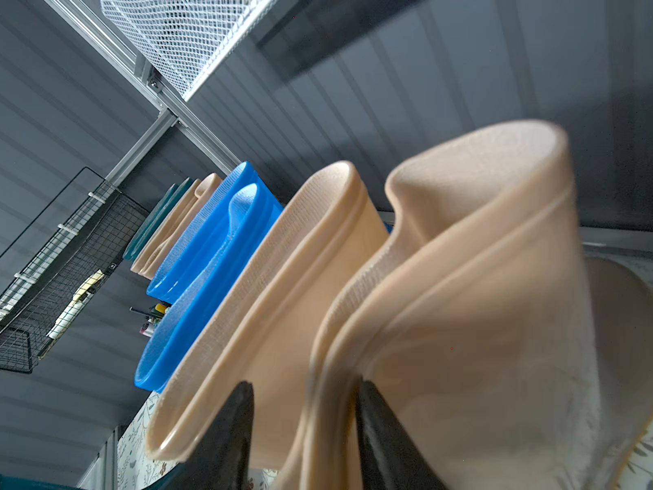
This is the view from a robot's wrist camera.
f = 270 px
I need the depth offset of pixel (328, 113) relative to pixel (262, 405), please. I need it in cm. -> It's 27.8 cm farther away.
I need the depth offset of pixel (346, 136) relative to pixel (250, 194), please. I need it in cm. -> It's 21.9 cm farther away.
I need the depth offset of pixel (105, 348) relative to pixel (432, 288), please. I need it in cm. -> It's 58.8 cm farther away.
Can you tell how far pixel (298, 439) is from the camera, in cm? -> 7.8 cm from the camera.
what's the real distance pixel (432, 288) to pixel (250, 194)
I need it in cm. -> Somewhere around 16.9 cm.
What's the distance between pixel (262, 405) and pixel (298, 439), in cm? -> Straight line: 6.9 cm.
